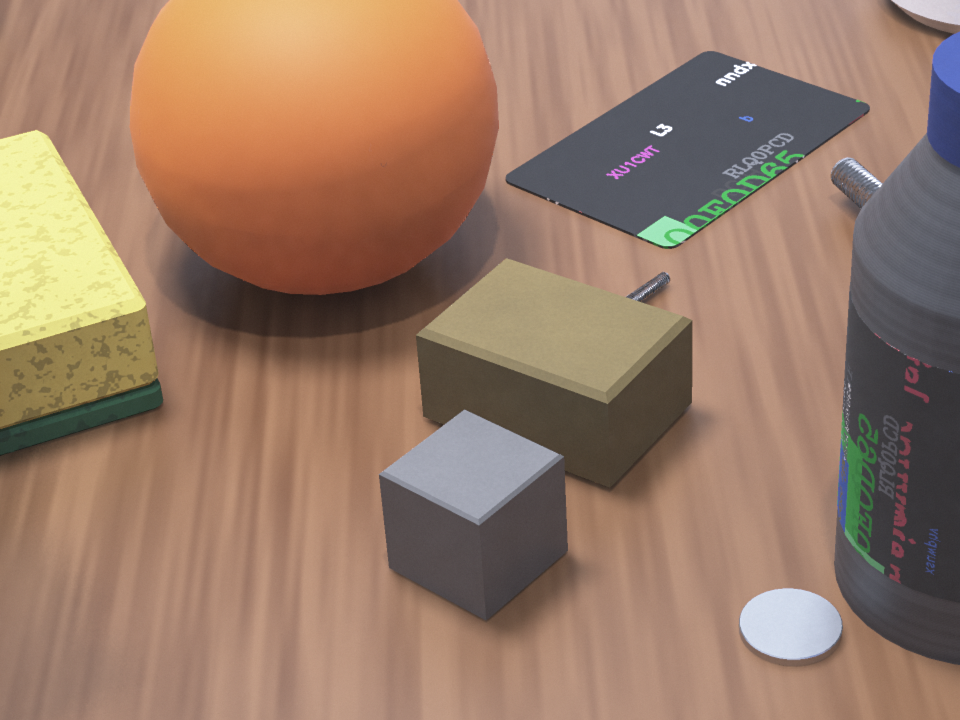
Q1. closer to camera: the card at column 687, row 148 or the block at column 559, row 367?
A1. The block.

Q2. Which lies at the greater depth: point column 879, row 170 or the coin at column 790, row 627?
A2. Point column 879, row 170.

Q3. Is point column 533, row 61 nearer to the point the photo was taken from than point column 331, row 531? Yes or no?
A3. No.

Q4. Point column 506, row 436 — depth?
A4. 396 millimeters.

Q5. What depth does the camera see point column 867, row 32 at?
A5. 575 millimeters.

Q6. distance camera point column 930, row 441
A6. 350 millimeters.

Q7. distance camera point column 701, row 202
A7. 506 millimeters.

